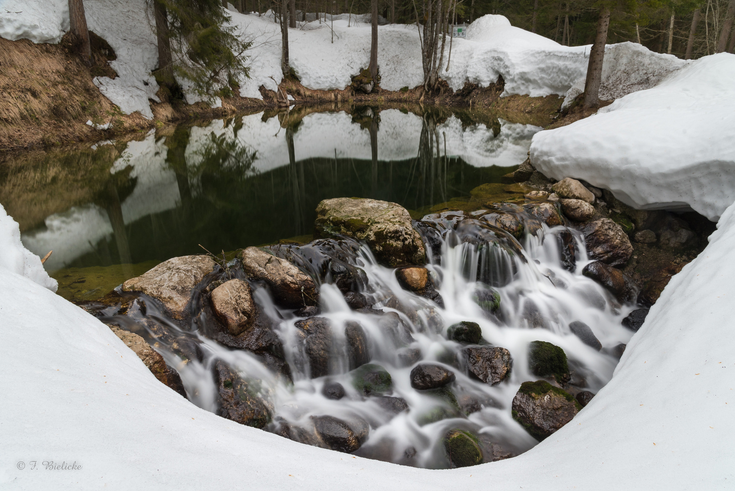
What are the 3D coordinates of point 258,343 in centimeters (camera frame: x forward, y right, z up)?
(394, -109, -99)

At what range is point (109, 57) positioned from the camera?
14.8 metres

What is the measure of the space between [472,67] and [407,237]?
69.5ft

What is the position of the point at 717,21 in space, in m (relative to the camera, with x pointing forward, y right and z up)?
(16.89, 15.08, 9.68)

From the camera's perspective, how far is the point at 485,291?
16.8ft

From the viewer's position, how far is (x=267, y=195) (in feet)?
27.3

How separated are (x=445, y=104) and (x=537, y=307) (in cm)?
2198

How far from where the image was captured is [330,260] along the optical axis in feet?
16.3

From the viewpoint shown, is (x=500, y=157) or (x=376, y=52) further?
(x=376, y=52)

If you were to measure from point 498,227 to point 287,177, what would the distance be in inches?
217

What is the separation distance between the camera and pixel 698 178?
514 centimetres

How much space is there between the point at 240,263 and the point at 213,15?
15.7 meters

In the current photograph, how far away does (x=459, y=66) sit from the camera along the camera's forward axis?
24109 mm

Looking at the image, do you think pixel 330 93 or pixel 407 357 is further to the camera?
pixel 330 93

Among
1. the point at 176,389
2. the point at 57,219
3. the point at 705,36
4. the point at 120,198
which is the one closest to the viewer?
the point at 176,389

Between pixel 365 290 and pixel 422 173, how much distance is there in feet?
18.8

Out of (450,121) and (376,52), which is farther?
(376,52)

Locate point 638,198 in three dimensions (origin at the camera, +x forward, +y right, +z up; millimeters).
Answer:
(5969, 4129, 710)

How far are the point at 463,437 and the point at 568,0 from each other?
15513 millimetres

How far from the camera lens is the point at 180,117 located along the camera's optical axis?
16.9m

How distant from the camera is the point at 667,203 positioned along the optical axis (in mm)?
5637

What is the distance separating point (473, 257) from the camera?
5.50 metres

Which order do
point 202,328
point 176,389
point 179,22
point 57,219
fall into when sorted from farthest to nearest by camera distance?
point 179,22, point 57,219, point 202,328, point 176,389
